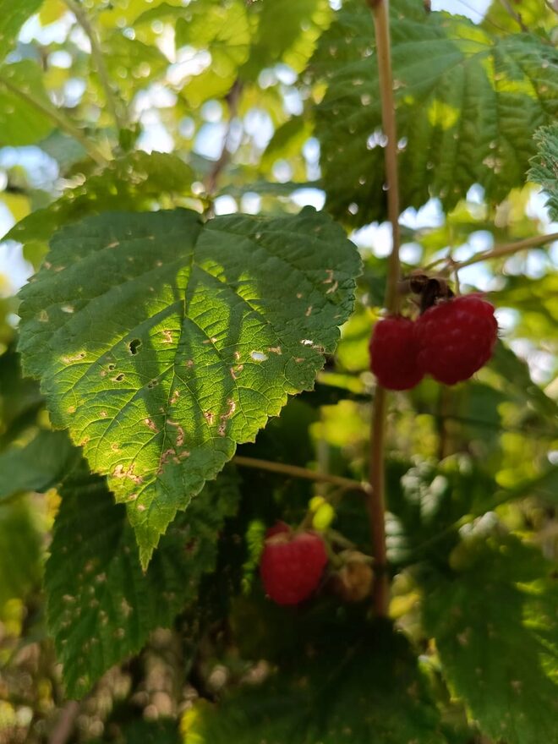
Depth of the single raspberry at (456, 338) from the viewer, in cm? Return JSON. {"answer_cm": 19.6}
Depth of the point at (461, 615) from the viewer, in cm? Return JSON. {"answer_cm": 23.2}
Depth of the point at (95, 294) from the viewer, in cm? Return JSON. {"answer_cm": 18.8}
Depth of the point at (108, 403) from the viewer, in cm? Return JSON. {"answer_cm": 16.5}
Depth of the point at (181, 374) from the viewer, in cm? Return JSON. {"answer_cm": 16.8}
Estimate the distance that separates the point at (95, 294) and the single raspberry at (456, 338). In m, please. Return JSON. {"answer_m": 0.069}
